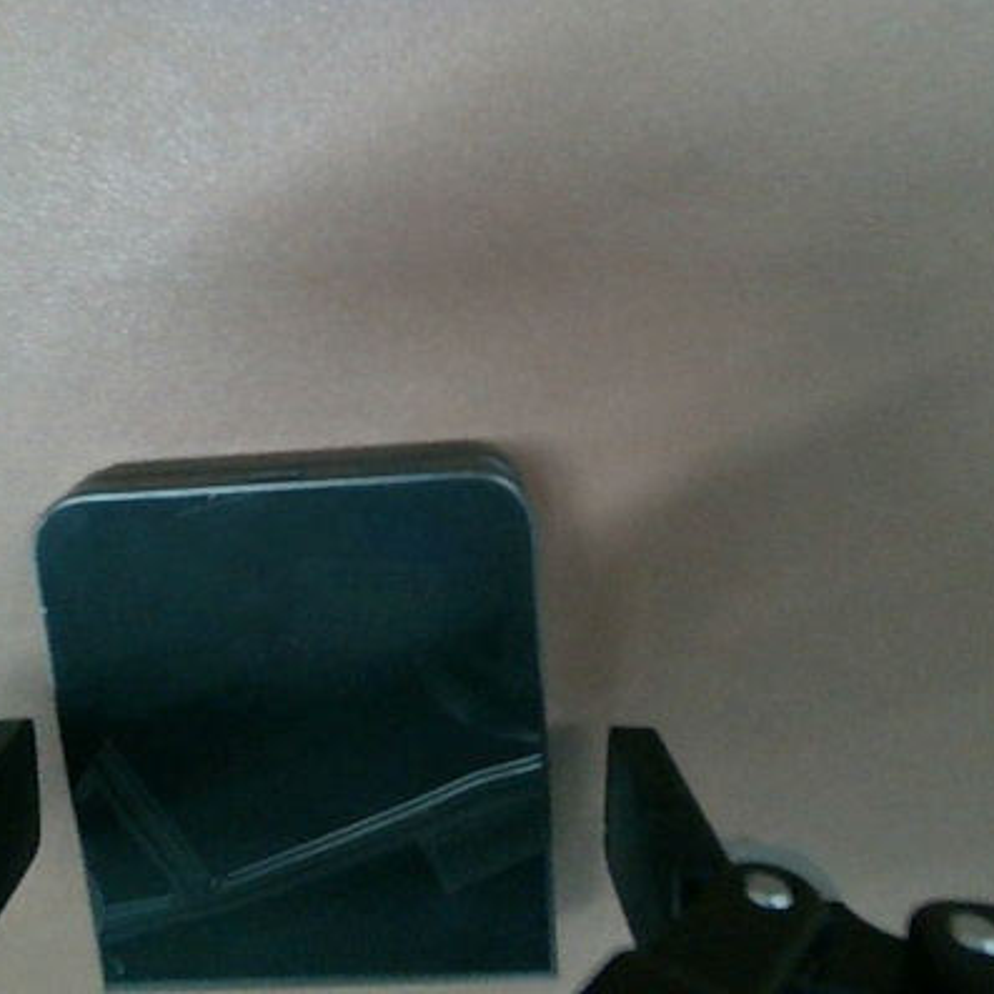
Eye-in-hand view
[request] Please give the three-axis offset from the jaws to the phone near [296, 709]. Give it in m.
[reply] left by 0.004m, then up by 0.016m, then back by 0.020m
